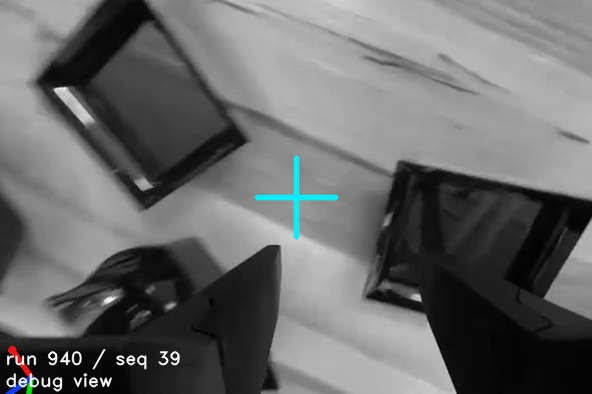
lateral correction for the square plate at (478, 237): right 5.0 cm
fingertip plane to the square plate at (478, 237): 2.7 cm
